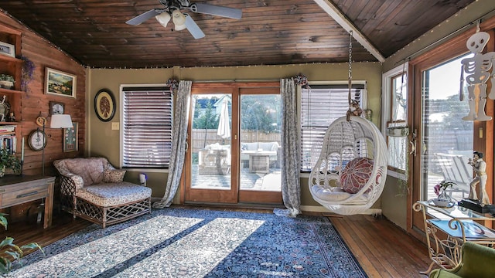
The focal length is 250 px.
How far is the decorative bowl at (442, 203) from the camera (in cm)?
211.1
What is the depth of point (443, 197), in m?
2.150
